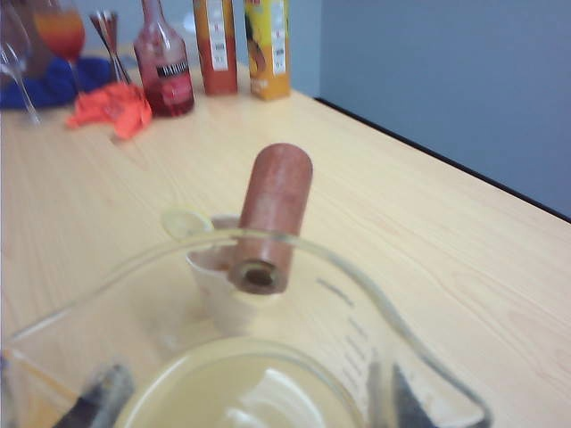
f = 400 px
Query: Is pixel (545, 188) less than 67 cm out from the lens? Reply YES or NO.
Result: NO
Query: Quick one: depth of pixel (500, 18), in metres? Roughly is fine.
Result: 1.43 m
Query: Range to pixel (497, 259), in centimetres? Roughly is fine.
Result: 46 cm
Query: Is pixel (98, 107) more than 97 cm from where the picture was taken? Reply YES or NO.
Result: NO
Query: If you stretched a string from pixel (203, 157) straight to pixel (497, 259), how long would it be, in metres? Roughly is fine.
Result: 0.44 m
